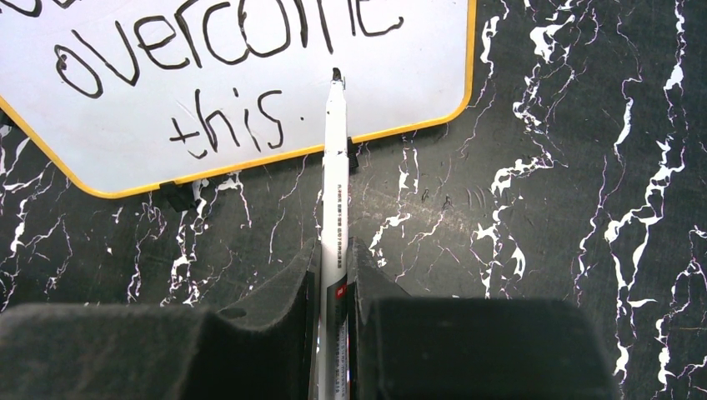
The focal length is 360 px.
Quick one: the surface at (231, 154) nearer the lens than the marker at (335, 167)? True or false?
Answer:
False.
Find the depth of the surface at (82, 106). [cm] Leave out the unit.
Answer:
26.5
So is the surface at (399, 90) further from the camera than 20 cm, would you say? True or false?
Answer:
True.
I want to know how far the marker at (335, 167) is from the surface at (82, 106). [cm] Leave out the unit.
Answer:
24.4
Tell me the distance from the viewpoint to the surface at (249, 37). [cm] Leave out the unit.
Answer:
25.1
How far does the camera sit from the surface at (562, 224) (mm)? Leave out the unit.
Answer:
324
